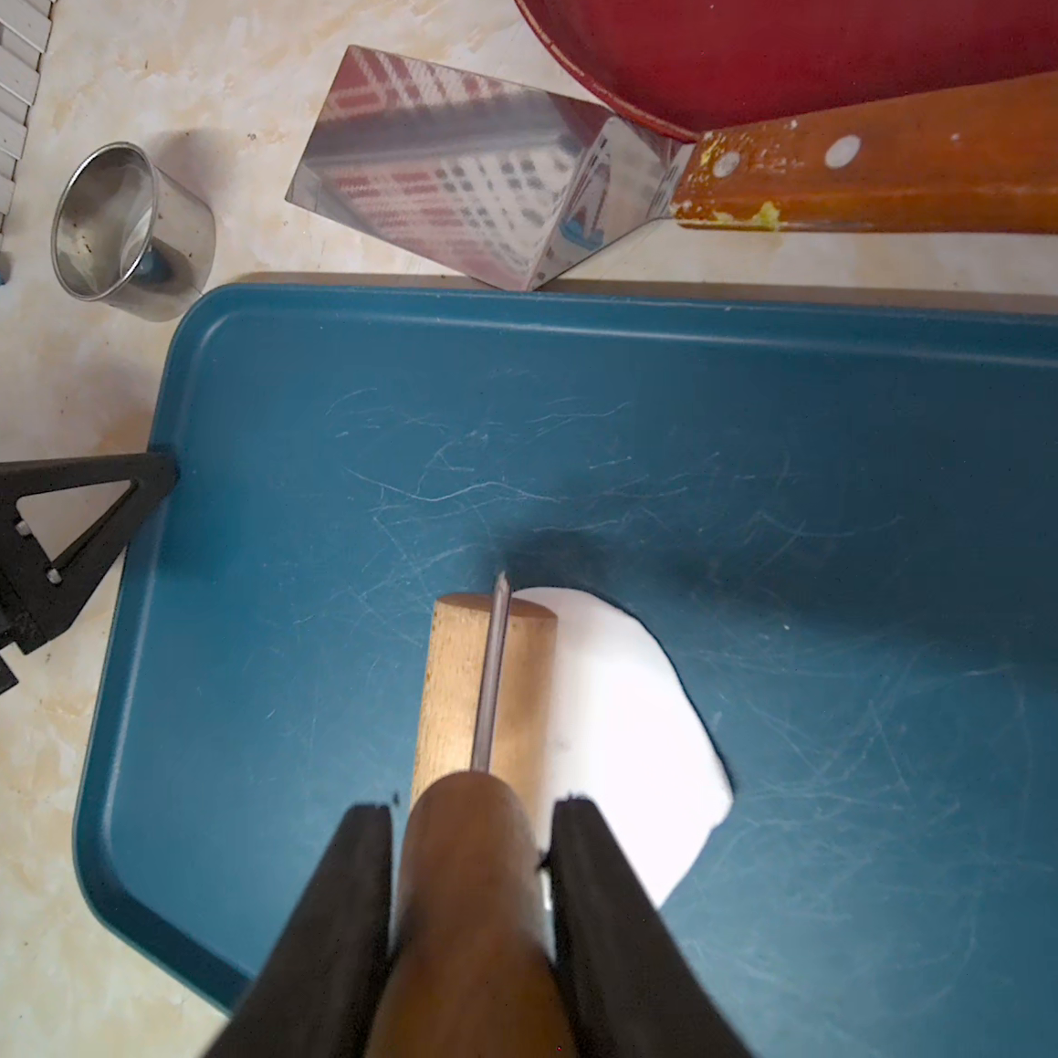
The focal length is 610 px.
Prompt: Does the small steel cup stay within the width that fits between gripper fingers opened to 10 centimetres? Answer in JSON.
Response: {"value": true}

Prompt: In the wrist camera image, does the small steel cup need to be moved right or left to be at the blue tray at (961, 546)? Answer in JSON.
Response: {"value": "right"}

Prompt: Okay, so there's the small steel cup. Is the dough farther from the camera than that, or closer? Answer in JSON.
Response: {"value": "closer"}

Prompt: If the blue tray at (961, 546) had to go to where the dough at (633, 751) is, what would the move be in the camera's left/right, up/down and forward/back directions? (Unit: centimeters) Positive means right and down and forward. Answer in JSON.
Response: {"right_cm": -8.0, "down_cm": 5.9, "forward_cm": 2.4}

Prompt: I need the blue tray at (961, 546) at the wooden handle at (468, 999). Do I move it left or right in the picture? Answer in JSON.
Response: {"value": "left"}

Prompt: Does sliding the small steel cup across to the wooden handle bring it closer to the camera or take it farther from the camera? Answer in JSON.
Response: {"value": "closer"}

Prompt: Which direction in the image, down or up, should the wooden handle be moved toward the small steel cup? Answer in JSON.
Response: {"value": "up"}

